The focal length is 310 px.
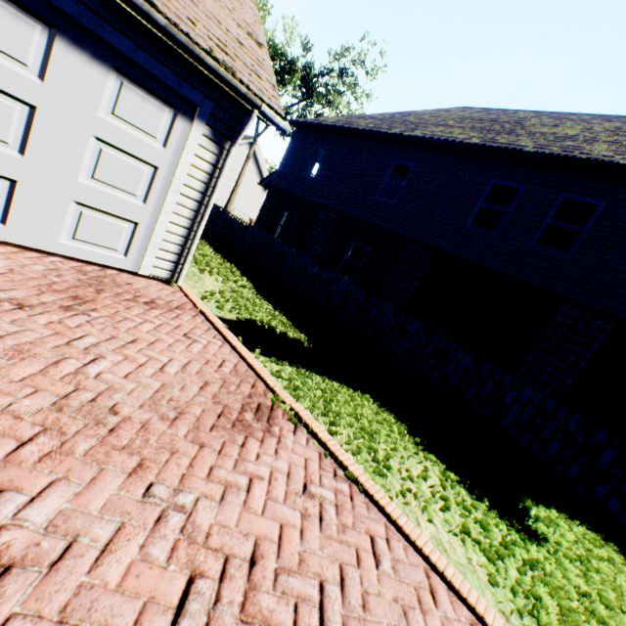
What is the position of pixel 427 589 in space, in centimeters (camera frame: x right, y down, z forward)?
(92, 221, 250)

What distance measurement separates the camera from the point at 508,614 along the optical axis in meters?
2.75

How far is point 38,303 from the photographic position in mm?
3438

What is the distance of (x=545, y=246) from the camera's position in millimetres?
9273

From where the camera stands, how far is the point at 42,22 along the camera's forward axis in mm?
3525

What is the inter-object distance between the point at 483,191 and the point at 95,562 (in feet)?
39.5

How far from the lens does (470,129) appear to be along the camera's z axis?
12070 millimetres

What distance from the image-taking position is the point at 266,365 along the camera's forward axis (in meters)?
4.73

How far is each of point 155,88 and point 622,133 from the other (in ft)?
45.3

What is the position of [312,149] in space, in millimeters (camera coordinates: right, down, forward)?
(-25, -8260, 15781)

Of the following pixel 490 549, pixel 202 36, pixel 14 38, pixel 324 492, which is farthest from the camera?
pixel 202 36

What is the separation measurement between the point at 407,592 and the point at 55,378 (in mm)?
3299

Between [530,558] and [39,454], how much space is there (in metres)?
4.73

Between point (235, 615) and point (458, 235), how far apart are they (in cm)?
1108

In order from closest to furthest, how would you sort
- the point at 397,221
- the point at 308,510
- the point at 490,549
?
the point at 308,510
the point at 490,549
the point at 397,221

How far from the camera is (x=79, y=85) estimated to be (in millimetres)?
3938

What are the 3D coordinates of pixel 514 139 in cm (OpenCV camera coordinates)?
(675, -580, 1045)

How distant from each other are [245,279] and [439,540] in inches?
257

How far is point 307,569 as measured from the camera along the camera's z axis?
2.17 metres

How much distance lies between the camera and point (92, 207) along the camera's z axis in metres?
4.60

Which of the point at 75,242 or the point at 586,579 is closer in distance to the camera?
the point at 586,579

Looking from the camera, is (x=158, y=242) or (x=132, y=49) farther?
(x=158, y=242)

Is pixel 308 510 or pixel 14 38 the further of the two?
pixel 14 38
